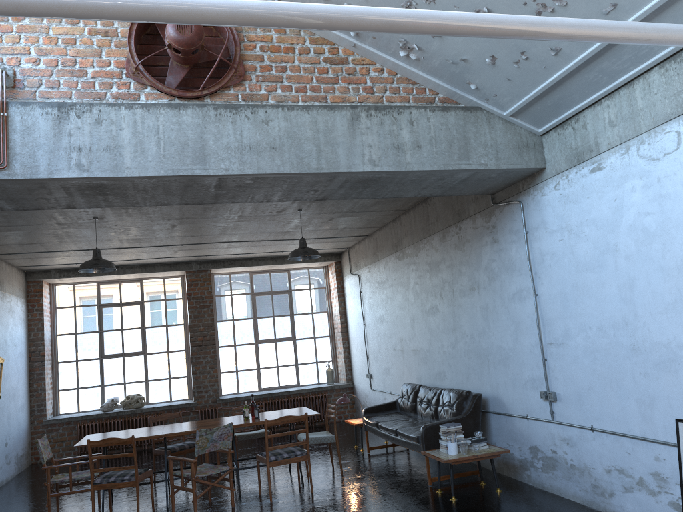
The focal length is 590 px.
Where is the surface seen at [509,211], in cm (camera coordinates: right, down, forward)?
(196, -52, 689)

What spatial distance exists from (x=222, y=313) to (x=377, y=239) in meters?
4.65

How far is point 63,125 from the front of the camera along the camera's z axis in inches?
197

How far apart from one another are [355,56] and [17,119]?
10.3 ft

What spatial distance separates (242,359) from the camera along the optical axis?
1399 centimetres

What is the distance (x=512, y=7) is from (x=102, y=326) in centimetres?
1152

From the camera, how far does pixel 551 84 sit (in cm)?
535

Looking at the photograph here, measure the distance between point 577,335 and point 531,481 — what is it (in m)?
2.05

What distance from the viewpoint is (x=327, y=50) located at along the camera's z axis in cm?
586

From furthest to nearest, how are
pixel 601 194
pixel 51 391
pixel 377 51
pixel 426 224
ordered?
1. pixel 51 391
2. pixel 426 224
3. pixel 377 51
4. pixel 601 194

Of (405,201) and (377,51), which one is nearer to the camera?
(377,51)

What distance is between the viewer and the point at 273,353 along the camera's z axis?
14.2 m

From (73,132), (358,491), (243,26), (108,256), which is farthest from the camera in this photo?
(108,256)

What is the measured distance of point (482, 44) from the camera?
17.0 ft

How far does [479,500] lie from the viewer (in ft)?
21.0

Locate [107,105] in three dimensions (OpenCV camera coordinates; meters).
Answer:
(-2.03, -1.31, 5.12)

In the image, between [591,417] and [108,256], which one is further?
[108,256]

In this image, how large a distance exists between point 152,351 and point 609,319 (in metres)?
10.7

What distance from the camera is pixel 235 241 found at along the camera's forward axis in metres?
11.3

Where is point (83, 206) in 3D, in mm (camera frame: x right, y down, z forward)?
(-2571, -494, 5885)

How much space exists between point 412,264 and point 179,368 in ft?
21.8

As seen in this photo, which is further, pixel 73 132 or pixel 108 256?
pixel 108 256

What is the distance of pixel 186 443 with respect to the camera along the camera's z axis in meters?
9.04
